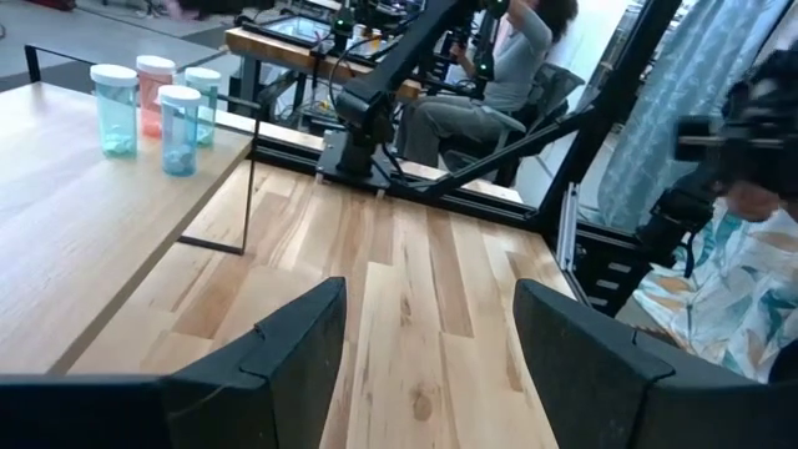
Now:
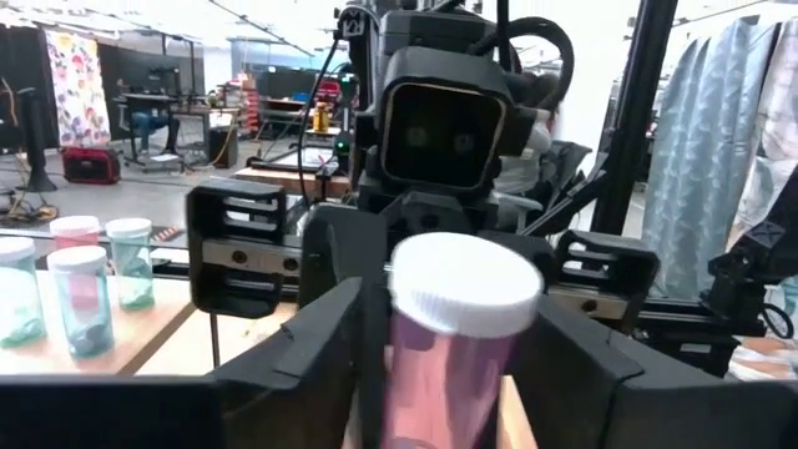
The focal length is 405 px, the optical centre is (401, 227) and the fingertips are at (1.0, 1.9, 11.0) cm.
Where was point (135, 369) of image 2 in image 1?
[210, 197]
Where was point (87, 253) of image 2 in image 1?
[188, 94]
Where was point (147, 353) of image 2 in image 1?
[218, 183]
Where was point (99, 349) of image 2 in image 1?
[186, 172]
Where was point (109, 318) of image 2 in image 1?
[193, 150]
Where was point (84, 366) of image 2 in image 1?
[176, 183]
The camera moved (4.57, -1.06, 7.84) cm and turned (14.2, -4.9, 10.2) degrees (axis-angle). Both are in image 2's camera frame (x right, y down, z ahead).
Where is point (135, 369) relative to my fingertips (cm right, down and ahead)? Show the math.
Same point in image 1: (210, 197)
Lens distortion: small
Corrected for the turn = (210, 197) rotated by (-14.2, 4.9, -10.2) degrees = (254, 328)
Disparity in x = 254 − 135 = 119 px
Pixels from centre = 254 − 401 = -147 px
Depth = (focal length × move right − pixels from centre × move ahead) / disparity = (405 × 4.57 − (-147) × 7.84) / 119 = (1850.85 − (-1152.48)) / 119 = 3003.33 / 119 = 25.2 cm
Right of the camera ≈ -16.8 cm
Down from the camera ≈ 9.0 cm
Offset = (right, down, depth) − fingertips = (-16.8, 9.0, 25.2) − (1.0, 1.9, 11.0) = (-17.8, 7.1, 14.2) cm
Would closing now pinch that exact spot? no
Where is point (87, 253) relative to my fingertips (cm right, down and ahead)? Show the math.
Same point in image 1: (188, 94)
Lens distortion: small
Corrected for the turn = (188, 94) rotated by (-14.2, 4.9, -10.2) degrees = (227, 235)
Disparity in x = 227 − 87 = 140 px
Pixels from centre = 227 − 401 = -174 px
Depth = (focal length × move right − pixels from centre × move ahead) / disparity = (405 × 4.57 − (-174) × 7.84) / 140 = (1850.85 − (-1364.16)) / 140 = 3215.01 / 140 = 23.0 cm
Right of the camera ≈ -18.1 cm
Down from the camera ≈ 1.5 cm
Offset = (right, down, depth) − fingertips = (-18.1, 1.5, 23.0) − (1.0, 1.9, 11.0) = (-19.1, -0.4, 12.0) cm
Would closing now pinch that exact spot? no
